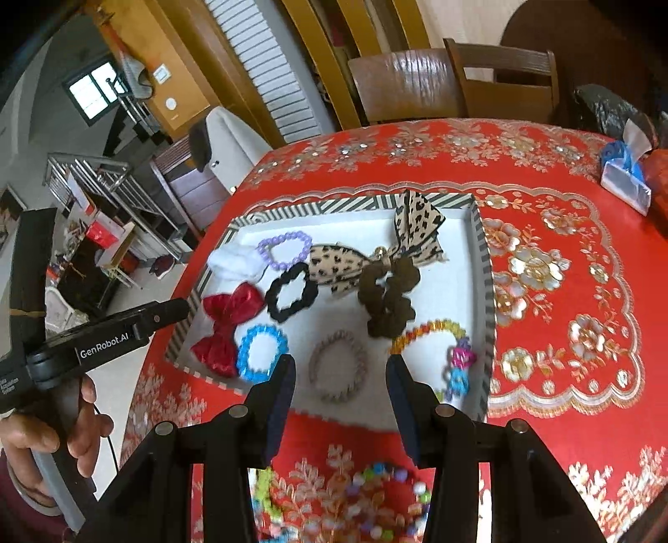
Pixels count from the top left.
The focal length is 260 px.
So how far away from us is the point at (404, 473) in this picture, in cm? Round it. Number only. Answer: 15
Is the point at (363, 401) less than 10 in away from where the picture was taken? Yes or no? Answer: Yes
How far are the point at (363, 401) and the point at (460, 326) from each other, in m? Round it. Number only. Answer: 0.10
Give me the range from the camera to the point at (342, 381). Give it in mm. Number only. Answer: 211
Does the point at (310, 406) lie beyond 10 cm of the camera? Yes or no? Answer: Yes
